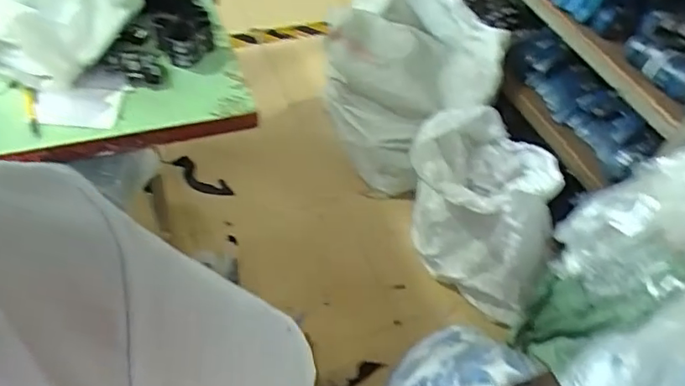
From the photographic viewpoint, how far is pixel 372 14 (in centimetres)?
175.0

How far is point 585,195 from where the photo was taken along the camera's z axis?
125.8 centimetres

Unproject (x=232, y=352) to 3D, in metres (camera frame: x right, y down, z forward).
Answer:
(-0.052, 0.076, 0.268)

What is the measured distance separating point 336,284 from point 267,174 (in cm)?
46.7

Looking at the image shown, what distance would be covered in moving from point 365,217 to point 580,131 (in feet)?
2.320

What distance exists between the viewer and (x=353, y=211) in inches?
74.57

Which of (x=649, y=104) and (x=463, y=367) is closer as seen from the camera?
(x=463, y=367)

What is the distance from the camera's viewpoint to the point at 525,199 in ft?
4.232

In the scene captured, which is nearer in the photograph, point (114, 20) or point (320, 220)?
point (114, 20)

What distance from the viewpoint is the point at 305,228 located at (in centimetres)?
181.6

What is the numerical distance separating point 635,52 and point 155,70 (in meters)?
1.112

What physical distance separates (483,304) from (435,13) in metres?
0.903

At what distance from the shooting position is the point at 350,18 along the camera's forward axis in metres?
1.890

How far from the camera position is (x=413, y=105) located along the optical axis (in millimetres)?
1713

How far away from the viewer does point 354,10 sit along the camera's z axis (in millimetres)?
1858

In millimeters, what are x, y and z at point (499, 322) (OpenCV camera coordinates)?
(462, 383, 1670)

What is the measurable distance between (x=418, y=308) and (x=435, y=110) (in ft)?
1.959

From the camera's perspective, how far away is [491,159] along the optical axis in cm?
164.7

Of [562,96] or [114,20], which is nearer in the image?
[114,20]

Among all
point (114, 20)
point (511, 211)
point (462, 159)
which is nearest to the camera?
point (114, 20)

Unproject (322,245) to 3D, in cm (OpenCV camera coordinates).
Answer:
(-6.3, 16.8, 181.4)

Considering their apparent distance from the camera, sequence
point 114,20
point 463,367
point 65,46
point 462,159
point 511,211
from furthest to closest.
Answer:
point 462,159 > point 511,211 > point 463,367 > point 114,20 > point 65,46

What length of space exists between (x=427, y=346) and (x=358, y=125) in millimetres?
773
